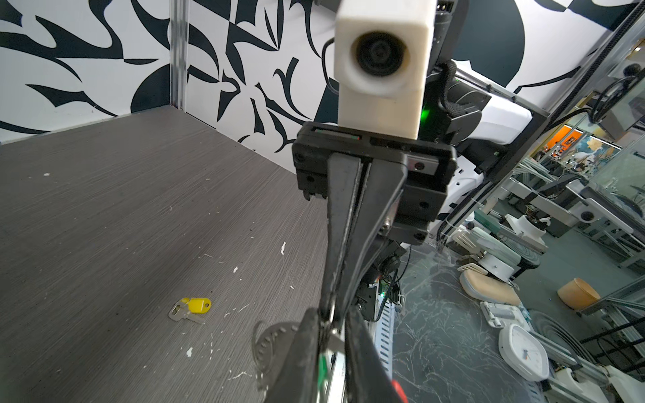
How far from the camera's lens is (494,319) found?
588 millimetres

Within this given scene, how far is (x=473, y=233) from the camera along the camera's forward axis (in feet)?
2.379

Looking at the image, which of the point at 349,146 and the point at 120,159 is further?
the point at 120,159

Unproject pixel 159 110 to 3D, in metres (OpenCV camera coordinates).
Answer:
(-0.541, -0.240, 0.705)

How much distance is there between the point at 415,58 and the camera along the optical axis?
7.9 centimetres

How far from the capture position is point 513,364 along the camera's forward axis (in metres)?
0.514

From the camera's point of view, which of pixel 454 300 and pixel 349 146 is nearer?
pixel 349 146

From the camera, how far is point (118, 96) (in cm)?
61.5

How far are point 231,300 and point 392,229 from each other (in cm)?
34.9

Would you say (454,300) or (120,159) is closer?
(120,159)

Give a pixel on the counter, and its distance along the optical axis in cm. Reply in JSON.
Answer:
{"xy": [104, 227], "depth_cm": 39.5}

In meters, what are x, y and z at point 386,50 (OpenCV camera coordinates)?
(0.020, -0.048, 0.080)

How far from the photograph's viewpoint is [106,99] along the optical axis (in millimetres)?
590

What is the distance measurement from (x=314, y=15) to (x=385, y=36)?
64.8 cm

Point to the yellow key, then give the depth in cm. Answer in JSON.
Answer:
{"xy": [195, 305], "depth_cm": 36.0}

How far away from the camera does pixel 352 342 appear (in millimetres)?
73

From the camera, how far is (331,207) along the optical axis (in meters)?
0.117

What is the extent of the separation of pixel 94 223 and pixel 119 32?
1.532 feet

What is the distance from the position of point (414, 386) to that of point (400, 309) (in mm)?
136
